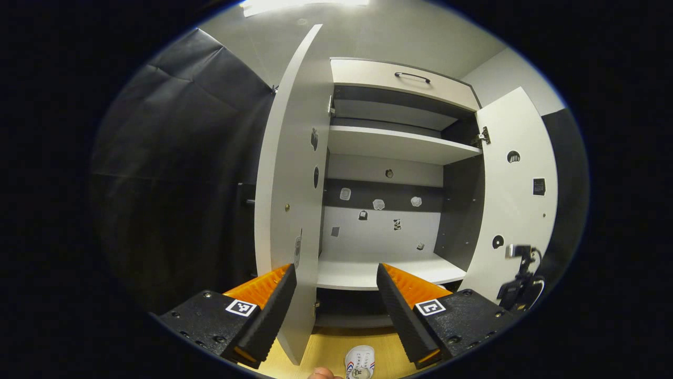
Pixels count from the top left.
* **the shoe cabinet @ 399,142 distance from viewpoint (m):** 0.443
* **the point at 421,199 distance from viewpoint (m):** 0.627
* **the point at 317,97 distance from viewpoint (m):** 0.221
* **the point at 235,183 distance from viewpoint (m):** 0.674
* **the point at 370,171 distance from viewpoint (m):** 0.644
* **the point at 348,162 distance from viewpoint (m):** 0.651
